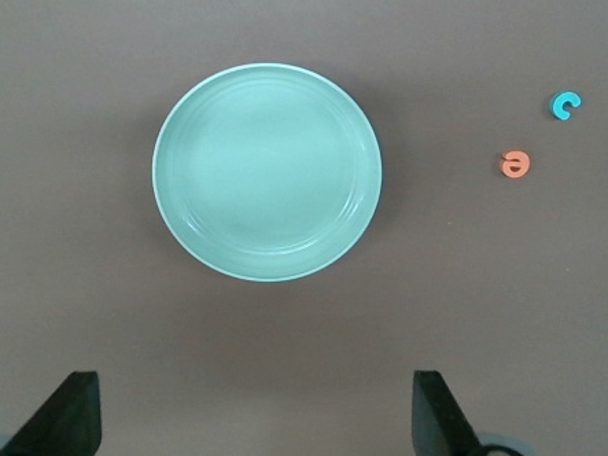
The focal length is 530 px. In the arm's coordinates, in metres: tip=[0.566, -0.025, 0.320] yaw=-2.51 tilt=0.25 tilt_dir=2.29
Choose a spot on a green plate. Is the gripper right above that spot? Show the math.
Green plate: pixel (266, 158)
Spot straight below the gripper: (270, 130)
Gap right in the image ≈ -0.005 m
Gap up in the image ≈ -0.025 m
Image right, in the arm's axes = (cos(yaw), sin(yaw)) = (cos(-2.51), sin(-2.51)) = (-0.807, -0.590)
Image up, in the arm's axes = (-sin(yaw), cos(yaw)) = (0.590, -0.807)
Move = gap right × image right + gap up × image up = -0.005 × (-0.807, -0.590) + (-0.025) × (0.590, -0.807) = (-0.011, 0.023) m
New position = tip + move = (0.566, -0.025) + (-0.011, 0.023) = (0.555, -0.002) m
Length of the move = √((-0.011)² + 0.023²) = 0.025 m
Lined up (within 0.02 m)? 0.025 ≥ 0.02, so no
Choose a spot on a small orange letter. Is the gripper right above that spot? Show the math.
Small orange letter: pixel (516, 161)
Spot straight below the gripper: (270, 130)
Gap right in the image ≈ 0.223 m
Gap up in the image ≈ -0.033 m
Image right, in the arm's axes = (cos(yaw), sin(yaw)) = (cos(-2.51), sin(-2.51)) = (-0.807, -0.590)
Image up, in the arm's axes = (-sin(yaw), cos(yaw)) = (0.590, -0.807)
Move = gap right × image right + gap up × image up = 0.223 × (-0.807, -0.590) + (-0.033) × (0.590, -0.807) = (-0.199, -0.105) m
New position = tip + move = (0.566, -0.025) + (-0.199, -0.105) = (0.367, -0.130) m
Length of the move = √((-0.199)² + (-0.105)²) = 0.225 m
Lined up (within 0.02 m)? 0.225 ≥ 0.02, so no
